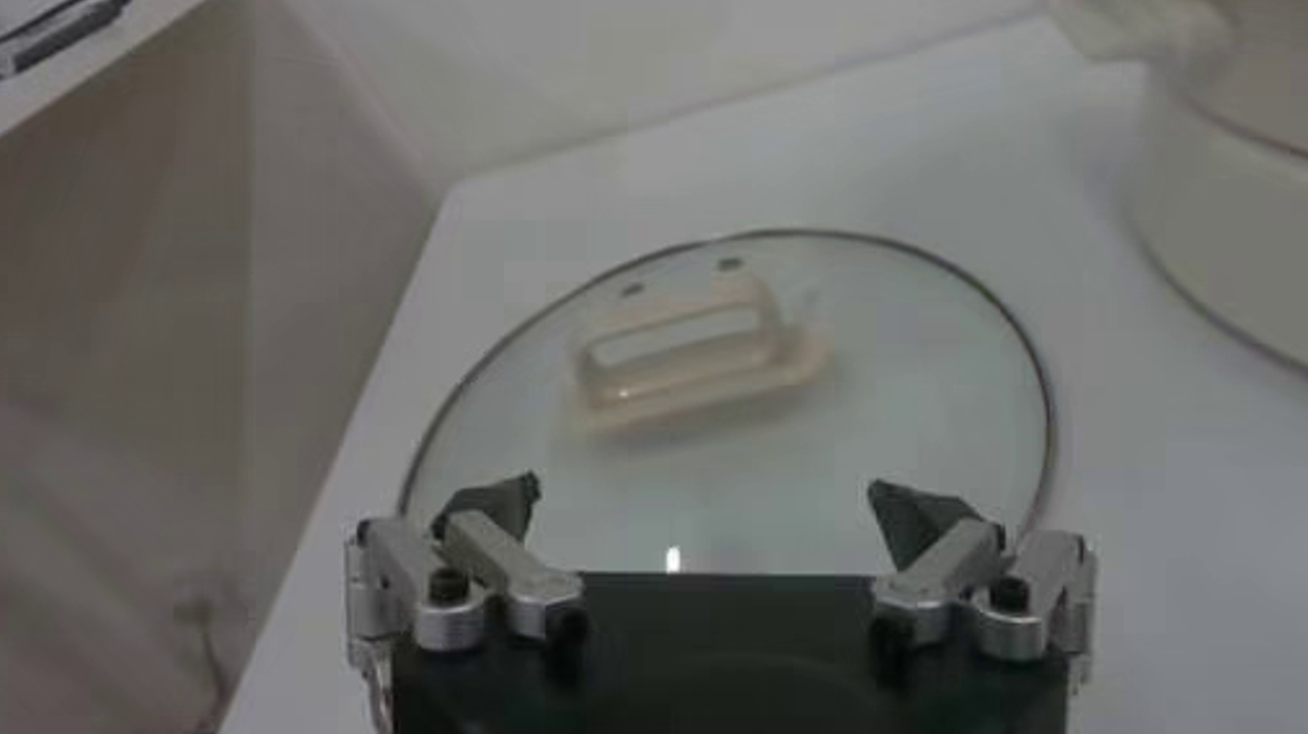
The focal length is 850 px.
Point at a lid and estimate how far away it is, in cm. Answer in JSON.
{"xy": [781, 365], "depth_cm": 34.7}
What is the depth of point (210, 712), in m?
1.16
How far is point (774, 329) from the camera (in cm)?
35.3
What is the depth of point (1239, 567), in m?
0.27
